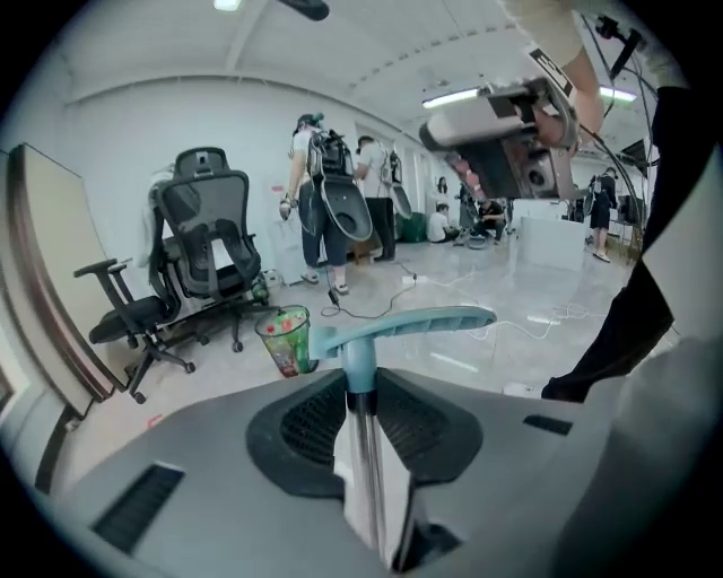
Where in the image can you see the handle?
(408, 324)

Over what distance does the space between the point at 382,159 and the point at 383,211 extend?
0.747 meters

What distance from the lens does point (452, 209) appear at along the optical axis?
4103mm

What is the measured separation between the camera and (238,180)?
0.781 meters

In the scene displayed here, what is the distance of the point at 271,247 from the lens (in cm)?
198.6

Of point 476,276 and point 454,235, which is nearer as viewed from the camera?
point 476,276

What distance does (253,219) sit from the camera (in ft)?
5.890

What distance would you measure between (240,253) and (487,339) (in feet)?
4.985

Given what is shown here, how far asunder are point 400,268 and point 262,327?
1.679 meters

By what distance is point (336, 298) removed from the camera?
4.312 ft

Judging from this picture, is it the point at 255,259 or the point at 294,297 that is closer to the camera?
the point at 255,259

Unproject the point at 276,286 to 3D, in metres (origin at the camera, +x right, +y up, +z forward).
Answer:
(-0.978, 0.034, 1.836)

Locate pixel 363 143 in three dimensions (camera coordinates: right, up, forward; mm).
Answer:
(23, 2128, 2051)

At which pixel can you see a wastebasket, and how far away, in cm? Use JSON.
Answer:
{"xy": [284, 338], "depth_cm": 60.3}

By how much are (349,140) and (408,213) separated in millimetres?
1866

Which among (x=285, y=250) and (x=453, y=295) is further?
(x=285, y=250)

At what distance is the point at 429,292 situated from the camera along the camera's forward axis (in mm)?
1329

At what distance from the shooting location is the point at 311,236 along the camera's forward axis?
133.2 cm

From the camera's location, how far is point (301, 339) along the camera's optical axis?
66.5 cm

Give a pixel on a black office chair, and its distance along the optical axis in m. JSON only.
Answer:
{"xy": [209, 243], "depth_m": 0.739}
